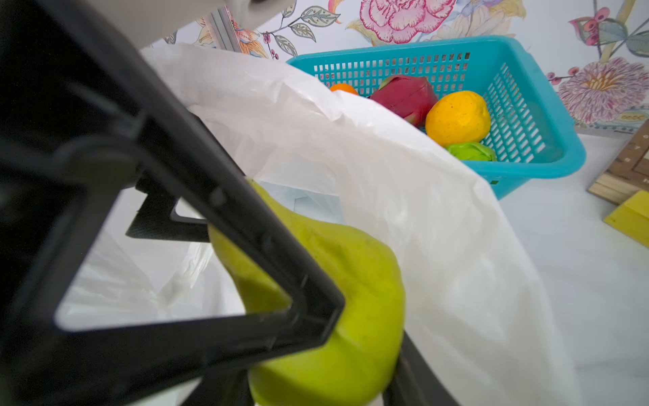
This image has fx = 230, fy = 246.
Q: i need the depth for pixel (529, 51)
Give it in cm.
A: 33.8
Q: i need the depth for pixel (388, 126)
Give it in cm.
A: 11.7
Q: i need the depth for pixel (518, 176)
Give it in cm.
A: 18.7
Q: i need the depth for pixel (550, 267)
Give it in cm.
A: 23.0
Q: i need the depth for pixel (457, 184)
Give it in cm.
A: 10.2
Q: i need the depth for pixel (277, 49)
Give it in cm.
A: 56.4
